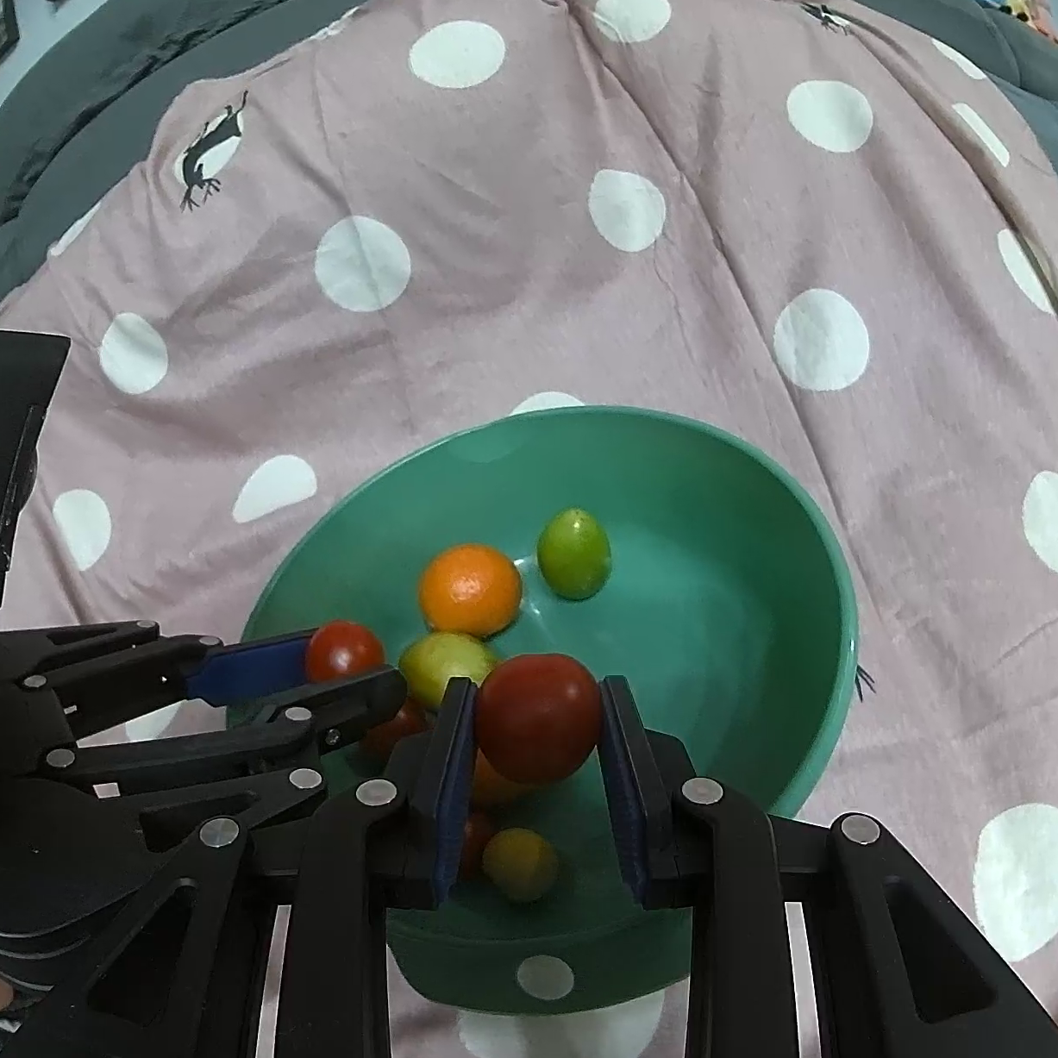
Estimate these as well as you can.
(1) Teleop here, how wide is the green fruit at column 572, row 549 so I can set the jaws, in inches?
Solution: 1.3 inches
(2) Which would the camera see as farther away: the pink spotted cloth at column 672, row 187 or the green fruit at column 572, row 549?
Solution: the pink spotted cloth
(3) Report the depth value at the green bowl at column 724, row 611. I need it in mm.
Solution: 211 millimeters
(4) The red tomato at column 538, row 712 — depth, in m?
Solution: 0.101 meters
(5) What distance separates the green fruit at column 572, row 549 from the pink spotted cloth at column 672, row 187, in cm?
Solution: 29.8 centimeters
